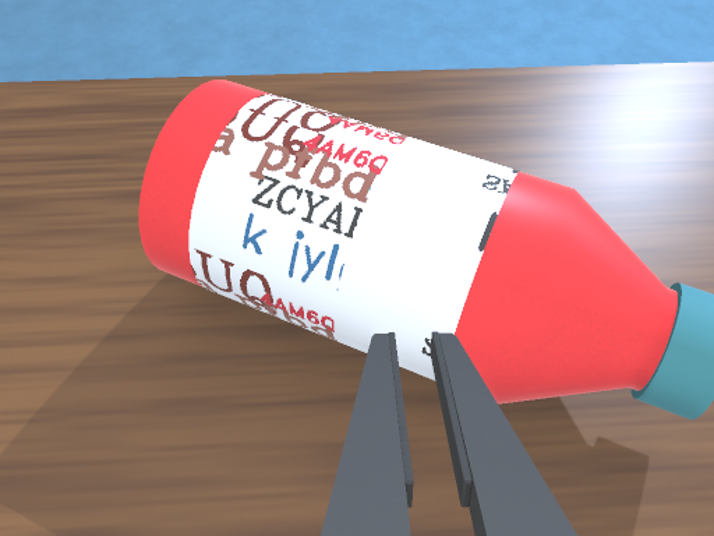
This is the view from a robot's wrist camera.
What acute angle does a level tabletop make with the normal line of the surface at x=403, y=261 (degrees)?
50
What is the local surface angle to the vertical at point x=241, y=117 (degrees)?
89
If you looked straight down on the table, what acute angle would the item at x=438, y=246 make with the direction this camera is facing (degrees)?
67
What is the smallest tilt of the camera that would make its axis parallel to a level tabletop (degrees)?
54
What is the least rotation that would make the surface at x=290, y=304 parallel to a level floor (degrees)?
88
